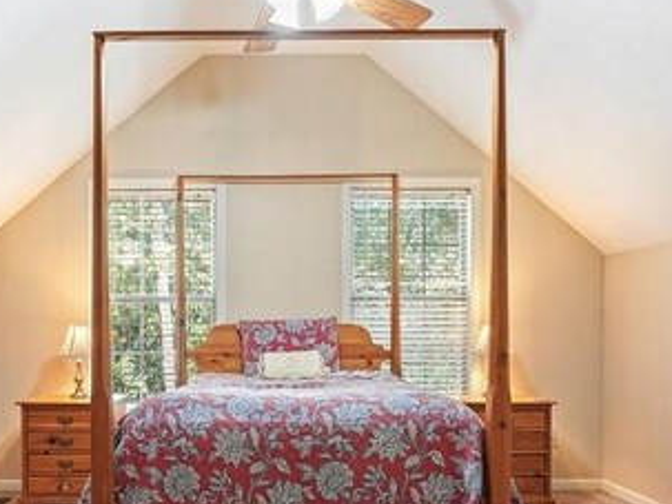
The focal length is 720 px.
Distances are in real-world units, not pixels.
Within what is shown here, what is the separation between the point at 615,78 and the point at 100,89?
7.83ft

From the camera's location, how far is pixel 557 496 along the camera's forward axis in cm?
486

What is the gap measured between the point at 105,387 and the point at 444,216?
3.28 m

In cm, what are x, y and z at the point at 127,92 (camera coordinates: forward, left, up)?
(475, 139, 104)

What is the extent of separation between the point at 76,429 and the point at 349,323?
6.44ft

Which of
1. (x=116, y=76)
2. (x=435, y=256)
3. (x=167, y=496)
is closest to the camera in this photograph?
(x=167, y=496)

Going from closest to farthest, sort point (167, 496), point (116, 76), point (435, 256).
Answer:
point (167, 496), point (116, 76), point (435, 256)

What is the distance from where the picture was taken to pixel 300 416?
2.70m

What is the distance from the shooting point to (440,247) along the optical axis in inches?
206

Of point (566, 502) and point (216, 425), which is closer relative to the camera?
point (216, 425)

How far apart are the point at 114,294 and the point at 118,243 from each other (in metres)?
0.36

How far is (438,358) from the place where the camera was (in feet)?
16.8

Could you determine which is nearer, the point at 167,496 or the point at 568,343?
the point at 167,496

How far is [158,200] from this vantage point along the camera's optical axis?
5.06 metres

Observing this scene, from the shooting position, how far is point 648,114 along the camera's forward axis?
12.1 feet

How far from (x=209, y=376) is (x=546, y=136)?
247 centimetres

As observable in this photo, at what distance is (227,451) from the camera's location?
262cm

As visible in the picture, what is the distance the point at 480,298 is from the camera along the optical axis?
5149mm

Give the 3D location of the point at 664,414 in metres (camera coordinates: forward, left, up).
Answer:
(4.42, -1.92, -0.98)

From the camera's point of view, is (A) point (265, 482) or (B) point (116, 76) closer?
(A) point (265, 482)

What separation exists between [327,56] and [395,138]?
29.8 inches

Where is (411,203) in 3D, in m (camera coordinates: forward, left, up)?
(5.25, -0.51, 0.32)

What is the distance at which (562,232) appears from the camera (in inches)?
207
